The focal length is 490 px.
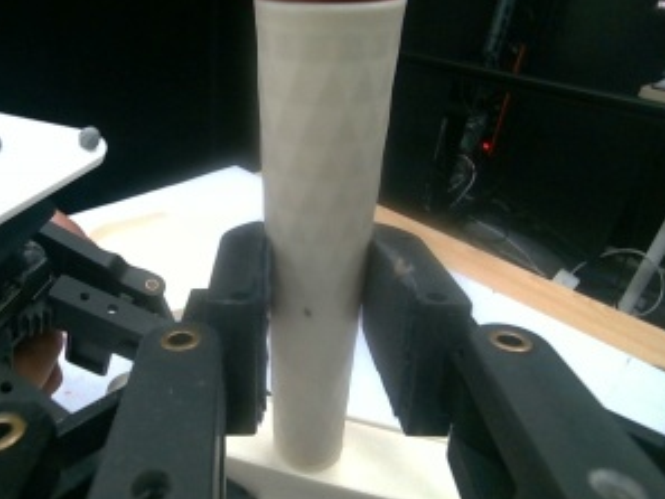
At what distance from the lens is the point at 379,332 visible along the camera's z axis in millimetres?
93

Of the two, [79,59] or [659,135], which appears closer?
[79,59]

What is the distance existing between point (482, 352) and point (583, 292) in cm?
186.4

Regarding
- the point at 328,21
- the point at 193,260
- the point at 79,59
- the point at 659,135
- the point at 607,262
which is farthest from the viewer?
the point at 607,262

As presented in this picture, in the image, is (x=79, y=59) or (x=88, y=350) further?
(x=79, y=59)

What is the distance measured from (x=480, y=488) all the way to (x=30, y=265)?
149 millimetres

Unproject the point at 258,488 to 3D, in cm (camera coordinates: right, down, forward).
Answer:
(-2.3, 7.4, 14.7)

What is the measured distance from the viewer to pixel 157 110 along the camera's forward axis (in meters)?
1.137

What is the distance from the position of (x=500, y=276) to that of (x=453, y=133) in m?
1.395

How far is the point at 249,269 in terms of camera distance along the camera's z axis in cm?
8.4

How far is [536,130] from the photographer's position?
6.008 ft

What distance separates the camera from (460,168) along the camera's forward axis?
1.937 meters

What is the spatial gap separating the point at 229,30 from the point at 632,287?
1.408 meters

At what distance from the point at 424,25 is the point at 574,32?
0.505 metres

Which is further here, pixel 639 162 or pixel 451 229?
pixel 451 229

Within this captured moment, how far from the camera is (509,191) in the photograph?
1974mm

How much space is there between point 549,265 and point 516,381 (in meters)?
1.922

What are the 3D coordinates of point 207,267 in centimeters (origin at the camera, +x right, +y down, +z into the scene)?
(-12.3, 1.8, 46.7)

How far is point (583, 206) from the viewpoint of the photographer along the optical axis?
1739 mm

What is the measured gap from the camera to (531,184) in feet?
6.189

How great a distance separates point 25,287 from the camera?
14.9 centimetres

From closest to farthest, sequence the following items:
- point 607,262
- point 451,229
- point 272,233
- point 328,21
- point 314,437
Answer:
point 328,21 → point 272,233 → point 314,437 → point 607,262 → point 451,229

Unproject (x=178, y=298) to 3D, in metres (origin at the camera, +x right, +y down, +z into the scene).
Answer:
(-0.138, 0.044, 0.421)
